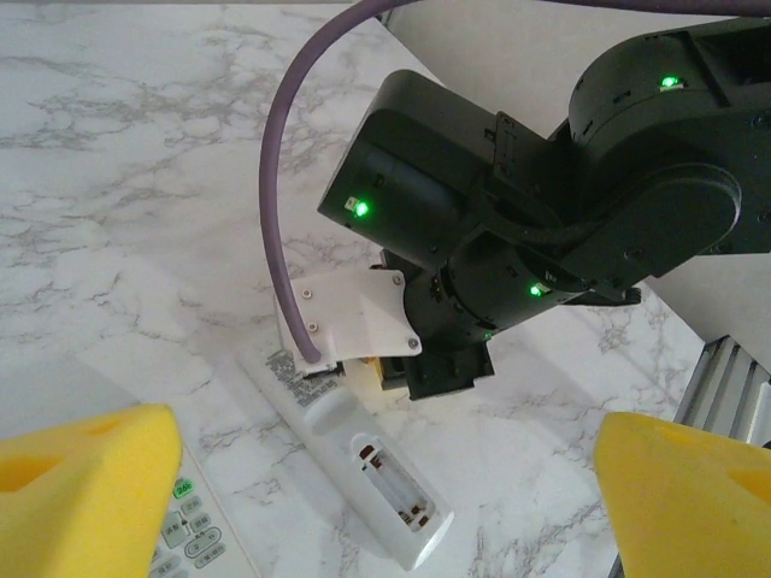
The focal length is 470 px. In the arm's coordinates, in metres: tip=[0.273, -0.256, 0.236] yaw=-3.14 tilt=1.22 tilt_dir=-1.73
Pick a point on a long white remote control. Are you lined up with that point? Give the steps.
Long white remote control: pixel (199, 544)
Going straight down, the gripper lands at: (224, 568)
Error right in the image ≈ -0.016 m
Error up in the image ≈ 0.009 m
Image right, in the arm's axes = (cos(yaw), sin(yaw)) = (cos(-3.14), sin(-3.14)) = (-1.000, -0.002)
Image up, in the arm's axes = (-sin(yaw), cos(yaw)) = (0.002, -1.000)
Move = error right * image right + error up * image up = -0.016 * (-1.000, -0.002) + 0.009 * (0.002, -1.000) = (0.016, -0.009) m
Goal = tip + move = (0.273, -0.256) + (0.016, -0.009) = (0.289, -0.265) m
Length of the move = sqrt(0.016^2 + (-0.009)^2) = 0.018 m
Lined up (within 0.02 m)? 0.018 < 0.02, so yes
